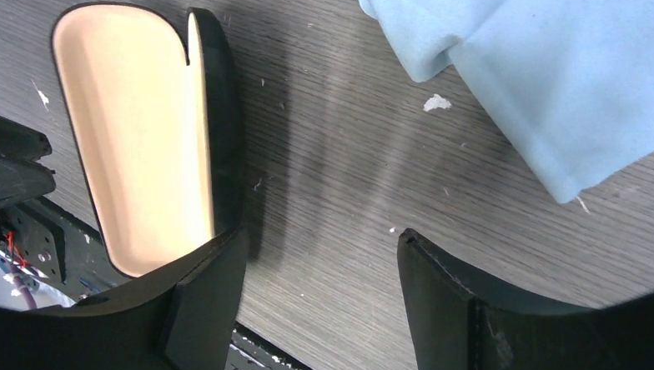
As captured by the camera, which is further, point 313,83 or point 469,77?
point 313,83

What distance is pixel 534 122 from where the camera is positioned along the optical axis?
0.398 feet

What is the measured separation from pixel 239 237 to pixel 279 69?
8.1 centimetres

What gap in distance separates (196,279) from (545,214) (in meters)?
0.129

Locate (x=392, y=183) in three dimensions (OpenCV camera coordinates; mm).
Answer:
(30, -1, 165)

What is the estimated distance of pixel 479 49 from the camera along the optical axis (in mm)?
110

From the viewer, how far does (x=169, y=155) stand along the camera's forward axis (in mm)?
195

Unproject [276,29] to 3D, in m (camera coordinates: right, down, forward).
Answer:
(-0.023, -0.070, 0.163)

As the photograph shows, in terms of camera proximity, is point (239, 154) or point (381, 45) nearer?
point (381, 45)

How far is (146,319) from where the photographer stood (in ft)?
0.225

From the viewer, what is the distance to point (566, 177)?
0.416ft

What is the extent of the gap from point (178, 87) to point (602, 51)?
17.3 centimetres

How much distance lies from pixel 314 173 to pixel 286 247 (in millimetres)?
54

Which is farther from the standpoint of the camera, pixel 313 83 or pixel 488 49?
pixel 313 83

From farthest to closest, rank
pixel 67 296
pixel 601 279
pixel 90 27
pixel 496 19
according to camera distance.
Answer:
pixel 67 296
pixel 90 27
pixel 601 279
pixel 496 19

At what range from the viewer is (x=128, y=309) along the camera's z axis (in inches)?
2.60

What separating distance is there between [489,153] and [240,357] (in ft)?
0.767

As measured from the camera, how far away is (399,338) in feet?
0.644

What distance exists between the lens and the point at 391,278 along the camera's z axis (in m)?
0.184

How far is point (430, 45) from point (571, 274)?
0.108 metres

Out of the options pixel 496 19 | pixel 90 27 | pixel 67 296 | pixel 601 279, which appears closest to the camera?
pixel 496 19

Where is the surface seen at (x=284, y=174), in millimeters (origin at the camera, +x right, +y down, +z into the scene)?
(-23, -5, 191)

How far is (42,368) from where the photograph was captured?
0.157 ft
